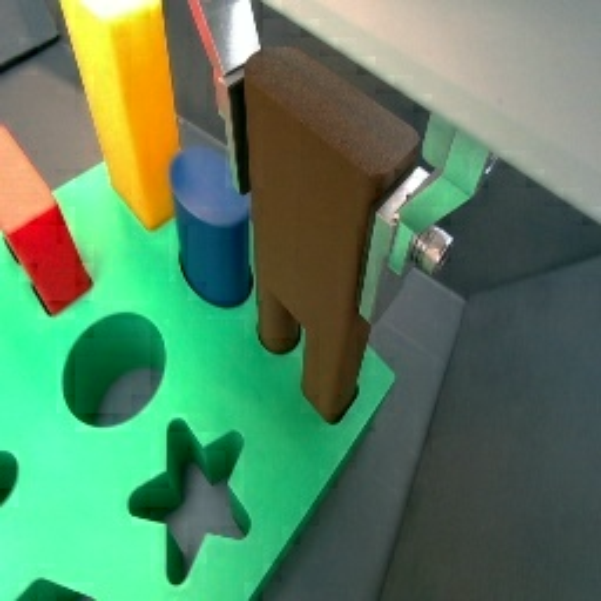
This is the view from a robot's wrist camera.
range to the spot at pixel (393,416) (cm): 25.0
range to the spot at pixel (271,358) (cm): 20.7
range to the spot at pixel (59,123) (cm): 36.0
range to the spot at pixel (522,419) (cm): 20.4
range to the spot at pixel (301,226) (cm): 14.0
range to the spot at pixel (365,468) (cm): 23.2
